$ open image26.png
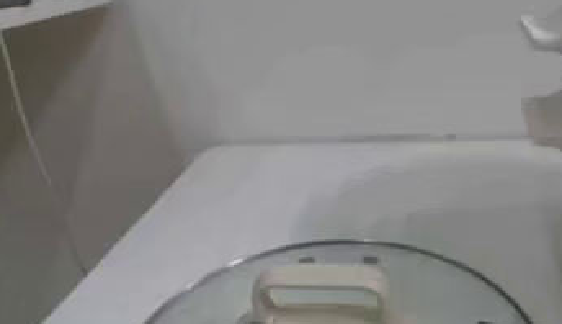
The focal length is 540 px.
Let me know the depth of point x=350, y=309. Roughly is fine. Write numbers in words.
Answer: Thirty-three centimetres.
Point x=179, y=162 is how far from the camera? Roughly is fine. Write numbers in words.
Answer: Seventy-nine centimetres.
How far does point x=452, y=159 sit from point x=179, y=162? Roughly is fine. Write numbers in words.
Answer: Thirty-eight centimetres.
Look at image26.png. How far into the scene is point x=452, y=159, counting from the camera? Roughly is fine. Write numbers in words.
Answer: Sixty-two centimetres.
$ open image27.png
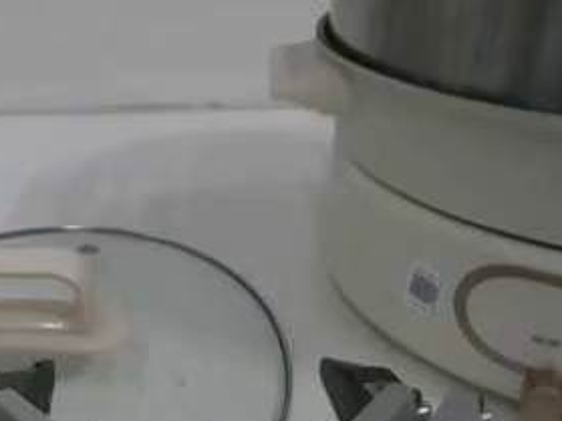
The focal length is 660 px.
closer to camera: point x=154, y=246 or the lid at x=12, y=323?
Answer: The lid at x=12, y=323.
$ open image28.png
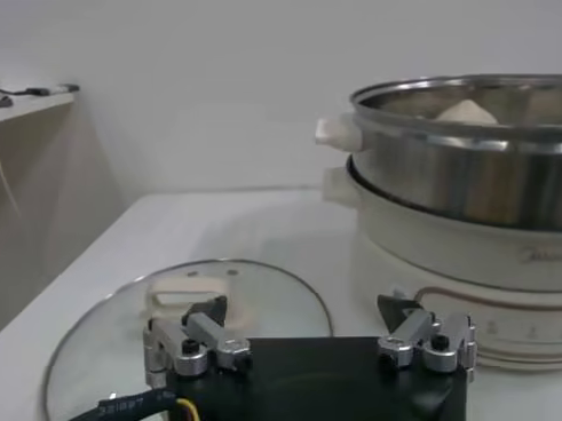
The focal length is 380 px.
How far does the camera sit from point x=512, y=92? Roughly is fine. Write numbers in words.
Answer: Forty-six centimetres.
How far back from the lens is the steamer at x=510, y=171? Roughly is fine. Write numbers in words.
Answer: Twenty-five centimetres.
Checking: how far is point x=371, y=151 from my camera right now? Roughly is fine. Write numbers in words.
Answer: Thirty-four centimetres.
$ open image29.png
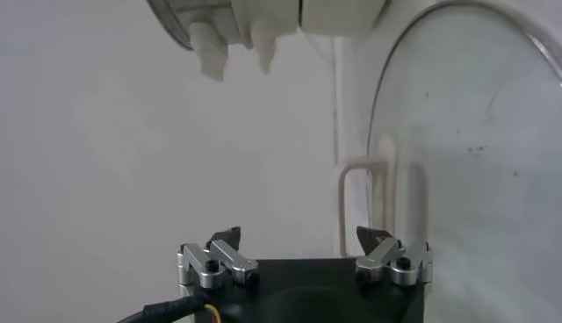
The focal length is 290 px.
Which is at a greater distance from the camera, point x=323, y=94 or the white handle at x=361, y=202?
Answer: Point x=323, y=94.
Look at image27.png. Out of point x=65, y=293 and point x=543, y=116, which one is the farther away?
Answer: Point x=65, y=293.
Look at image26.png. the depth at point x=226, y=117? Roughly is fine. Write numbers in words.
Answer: Seventy-five centimetres.
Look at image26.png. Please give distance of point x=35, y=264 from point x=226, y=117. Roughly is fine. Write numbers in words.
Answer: Forty-four centimetres.
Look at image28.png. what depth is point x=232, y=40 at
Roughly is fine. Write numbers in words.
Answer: Sixty-five centimetres.
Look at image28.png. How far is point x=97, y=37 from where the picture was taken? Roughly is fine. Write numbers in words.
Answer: Sixty-six centimetres.
